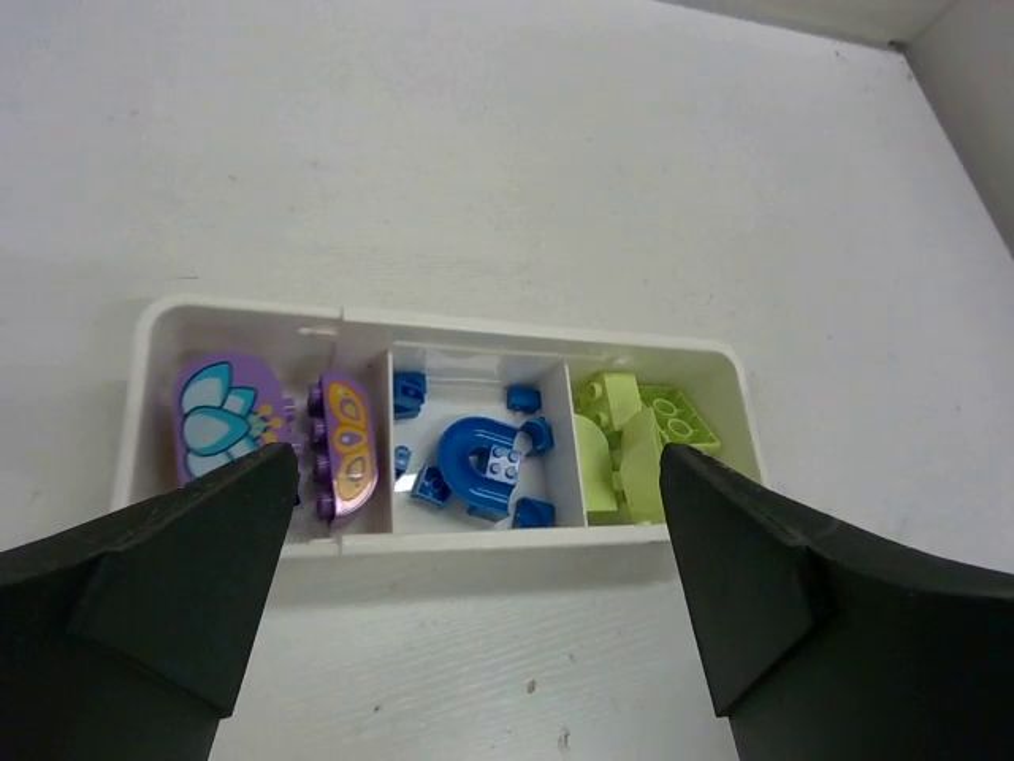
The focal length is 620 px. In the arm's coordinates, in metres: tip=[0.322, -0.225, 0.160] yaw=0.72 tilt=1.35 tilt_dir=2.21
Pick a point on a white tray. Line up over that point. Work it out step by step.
White tray: pixel (469, 357)
Where the gripper would land: (410, 535)
Gap right in the picture ≈ 0.025 m
Gap up in the picture ≈ 0.088 m
Picture right, in the arm's axes = (cos(yaw), sin(yaw)) = (cos(0.72), sin(0.72)) = (0.752, 0.659)
Picture up, in the arm's axes = (-sin(yaw), cos(yaw)) = (-0.659, 0.752)
Move = gap right · picture right + gap up · picture up = 0.025 · (0.752, 0.659) + 0.088 · (-0.659, 0.752) = (-0.039, 0.083) m
Goal = tip + move = (0.322, -0.225) + (-0.039, 0.083) = (0.283, -0.142) m
Length of the move = √((-0.039)² + 0.083²) = 0.092 m
Lined up before moving (within 0.02 m)? 0.092 ≥ 0.02, so no
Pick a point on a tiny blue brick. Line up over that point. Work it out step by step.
Tiny blue brick: pixel (431, 490)
Where the gripper would land: (410, 535)
Gap right in the picture ≈ 0.017 m
Gap up in the picture ≈ 0.032 m
Picture right, in the arm's axes = (cos(yaw), sin(yaw)) = (cos(0.72), sin(0.72)) = (0.752, 0.659)
Picture up, in the arm's axes = (-sin(yaw), cos(yaw)) = (-0.659, 0.752)
Move = gap right · picture right + gap up · picture up = 0.017 · (0.752, 0.659) + 0.032 · (-0.659, 0.752) = (-0.008, 0.035) m
Goal = tip + move = (0.322, -0.225) + (-0.008, 0.035) = (0.314, -0.190) m
Length of the move = √((-0.008)² + 0.035²) = 0.036 m
Lined up before moving (within 0.02 m)? 0.036 ≥ 0.02, so no
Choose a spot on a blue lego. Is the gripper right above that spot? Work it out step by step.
Blue lego: pixel (533, 514)
Where the gripper would land: (410, 535)
Gap right in the picture ≈ 0.069 m
Gap up in the picture ≈ 0.026 m
Picture right, in the arm's axes = (cos(yaw), sin(yaw)) = (cos(0.72), sin(0.72)) = (0.752, 0.659)
Picture up, in the arm's axes = (-sin(yaw), cos(yaw)) = (-0.659, 0.752)
Move = gap right · picture right + gap up · picture up = 0.069 · (0.752, 0.659) + 0.026 · (-0.659, 0.752) = (0.035, 0.065) m
Goal = tip + move = (0.322, -0.225) + (0.035, 0.065) = (0.357, -0.160) m
Length of the move = √(0.035² + 0.065²) = 0.074 m
Lined up (within 0.02 m)? 0.074 ≥ 0.02, so no
